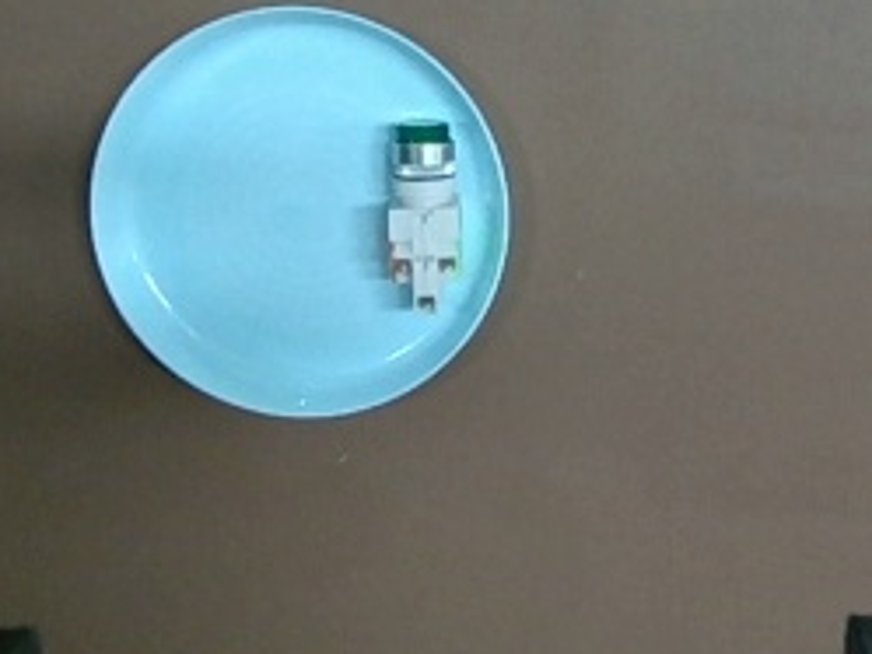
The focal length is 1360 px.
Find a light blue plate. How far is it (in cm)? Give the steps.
Pixel: (239, 152)
Edges: (92, 211), (506, 211)
Span in pixels = 506 - 92 = 414 px
True span ≈ 18.4 cm
Distance = focal length * true span / span in pixels = 1360 * 18.4 / 414 = 60.4 cm
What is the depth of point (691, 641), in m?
0.64
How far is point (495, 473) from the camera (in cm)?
63.3
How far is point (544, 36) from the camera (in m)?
0.60
